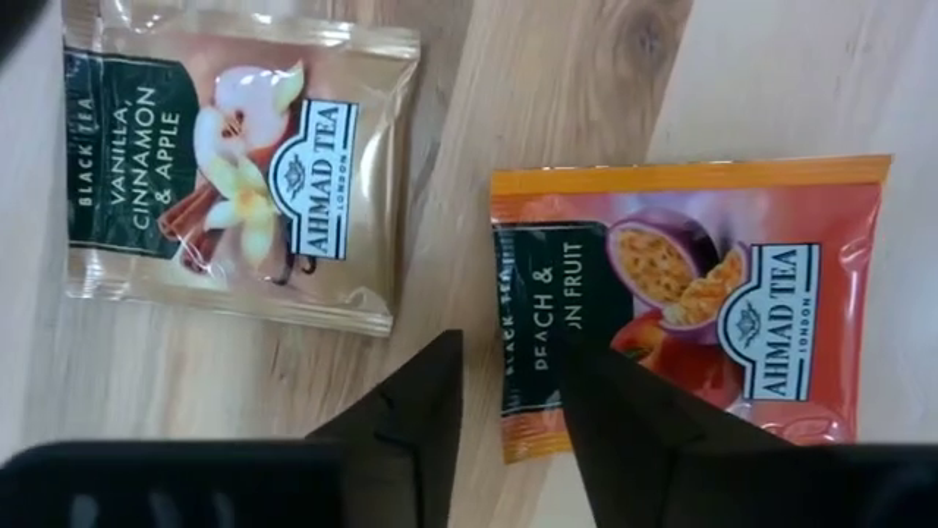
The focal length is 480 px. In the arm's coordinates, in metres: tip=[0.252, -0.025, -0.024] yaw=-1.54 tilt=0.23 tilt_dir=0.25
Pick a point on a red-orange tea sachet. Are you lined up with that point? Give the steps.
Red-orange tea sachet: pixel (689, 299)
Where the gripper would land: (516, 351)
Error right in the picture ≈ 0.036 m
Error up in the picture ≈ 0.013 m
Picture right, in the arm's axes = (cos(yaw), sin(yaw)) = (cos(-1.54), sin(-1.54)) = (0.031, -1.000)
Picture up, in the arm's axes = (-sin(yaw), cos(yaw)) = (1.000, 0.031)
Move = error right * picture right + error up * picture up = 0.036 * (0.031, -1.000) + 0.013 * (1.000, 0.031) = (0.014, -0.036) m
Goal = tip + move = (0.252, -0.025) + (0.014, -0.036) = (0.266, -0.061) m
Distance to move = sqrt(0.014^2 + (-0.036)^2) = 0.039 m
Lined up (within 0.02 m)? 0.039 >= 0.02, so no
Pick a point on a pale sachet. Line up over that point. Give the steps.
Pale sachet: pixel (235, 162)
Where the gripper would land: (516, 351)
Error right in the picture ≈ -0.059 m
Error up in the picture ≈ 0.042 m
Picture right, in the arm's axes = (cos(yaw), sin(yaw)) = (cos(-1.54), sin(-1.54)) = (0.031, -1.000)
Picture up, in the arm's axes = (-sin(yaw), cos(yaw)) = (1.000, 0.031)
Move = error right * picture right + error up * picture up = -0.059 * (0.031, -1.000) + 0.042 * (1.000, 0.031) = (0.040, 0.060) m
Goal = tip + move = (0.252, -0.025) + (0.040, 0.060) = (0.292, 0.035) m
Distance to move = sqrt(0.040^2 + 0.060^2) = 0.072 m
Lined up already (within 0.02 m)? 0.072 >= 0.02, so no
